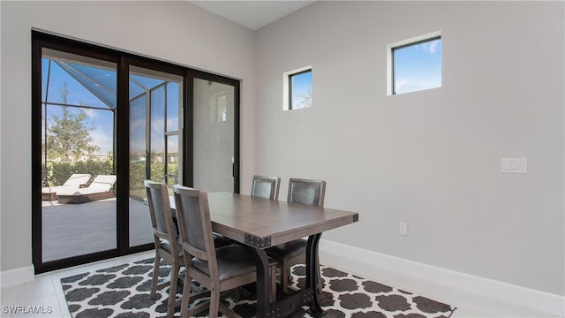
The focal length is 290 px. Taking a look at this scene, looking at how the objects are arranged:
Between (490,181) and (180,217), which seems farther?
(490,181)

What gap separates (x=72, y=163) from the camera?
319 centimetres

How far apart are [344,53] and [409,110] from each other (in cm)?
111

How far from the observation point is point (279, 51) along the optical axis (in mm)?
4398

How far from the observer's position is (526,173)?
234cm

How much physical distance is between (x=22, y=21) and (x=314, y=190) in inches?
124

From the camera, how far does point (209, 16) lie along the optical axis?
416cm

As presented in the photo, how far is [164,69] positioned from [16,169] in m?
1.95

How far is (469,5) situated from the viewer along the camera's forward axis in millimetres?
2611

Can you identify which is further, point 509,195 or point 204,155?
point 204,155

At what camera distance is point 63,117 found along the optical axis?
3135 millimetres

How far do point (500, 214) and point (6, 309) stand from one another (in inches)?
158

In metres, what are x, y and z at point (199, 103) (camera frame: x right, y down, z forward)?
(-1.22, -0.81, 4.30)

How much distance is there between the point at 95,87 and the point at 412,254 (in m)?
3.92

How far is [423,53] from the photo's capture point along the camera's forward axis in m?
3.02

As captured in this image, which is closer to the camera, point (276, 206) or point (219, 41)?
point (276, 206)

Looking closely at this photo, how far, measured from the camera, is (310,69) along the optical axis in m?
4.08

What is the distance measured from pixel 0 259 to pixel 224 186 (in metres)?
2.65

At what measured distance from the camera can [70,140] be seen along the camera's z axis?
3170 millimetres

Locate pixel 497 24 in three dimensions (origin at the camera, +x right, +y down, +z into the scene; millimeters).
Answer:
(1820, -1140, 2467)

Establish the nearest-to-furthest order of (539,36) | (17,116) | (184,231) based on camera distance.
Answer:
(184,231), (539,36), (17,116)

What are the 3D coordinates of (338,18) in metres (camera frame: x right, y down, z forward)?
(0.70, -1.74, 3.62)

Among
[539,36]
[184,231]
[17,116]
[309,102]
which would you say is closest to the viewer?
[184,231]
